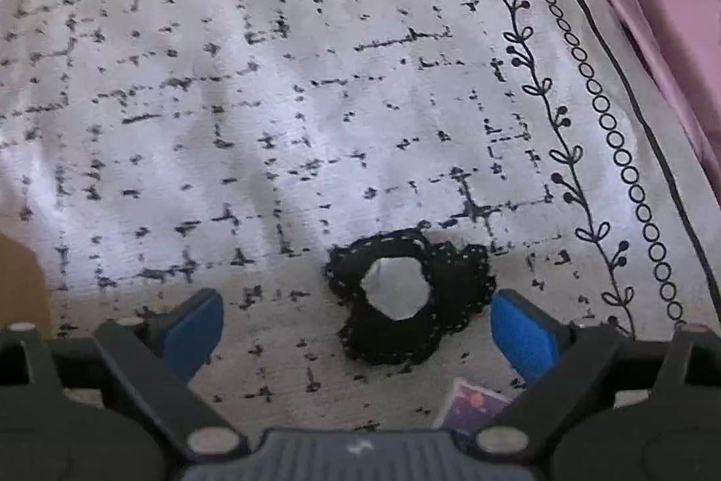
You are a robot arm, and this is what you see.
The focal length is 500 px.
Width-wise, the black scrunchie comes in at 60 mm.
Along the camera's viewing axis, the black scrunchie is 191 mm out.
